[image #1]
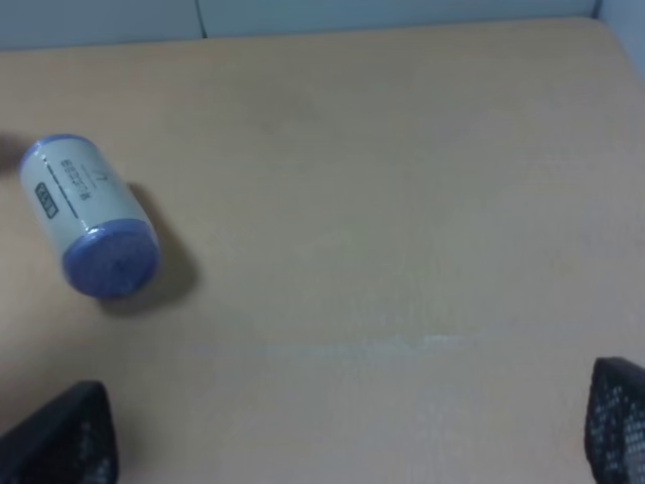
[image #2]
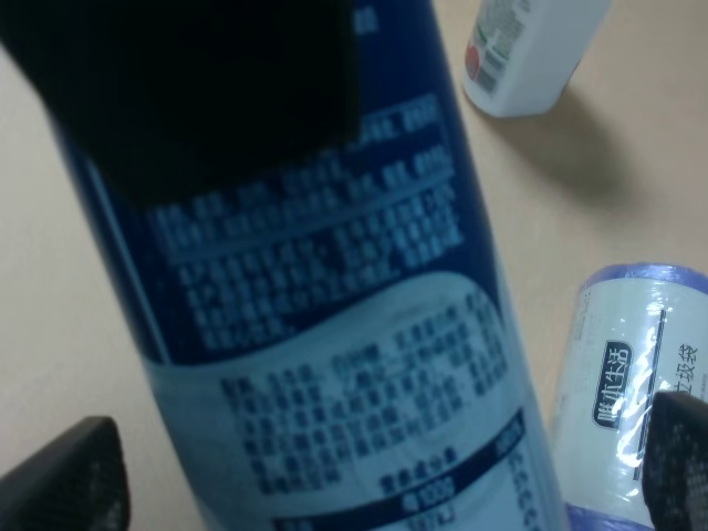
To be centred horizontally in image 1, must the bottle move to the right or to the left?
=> right
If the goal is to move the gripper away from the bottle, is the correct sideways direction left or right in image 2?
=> left
